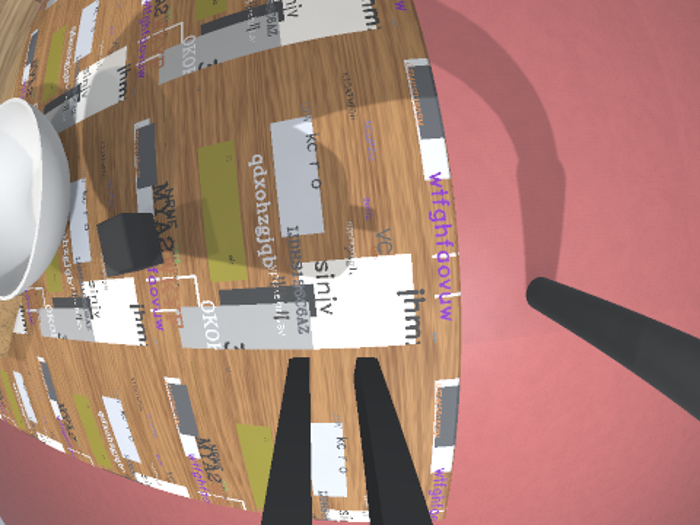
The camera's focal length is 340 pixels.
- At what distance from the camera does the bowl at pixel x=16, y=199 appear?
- 191mm
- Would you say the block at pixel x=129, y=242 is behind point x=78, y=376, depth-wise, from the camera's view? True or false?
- false
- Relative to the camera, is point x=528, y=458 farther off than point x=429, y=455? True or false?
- true
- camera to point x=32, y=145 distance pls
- 180mm
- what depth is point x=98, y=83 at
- 180mm
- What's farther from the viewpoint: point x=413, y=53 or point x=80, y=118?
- point x=80, y=118
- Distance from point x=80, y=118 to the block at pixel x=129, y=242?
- 134mm
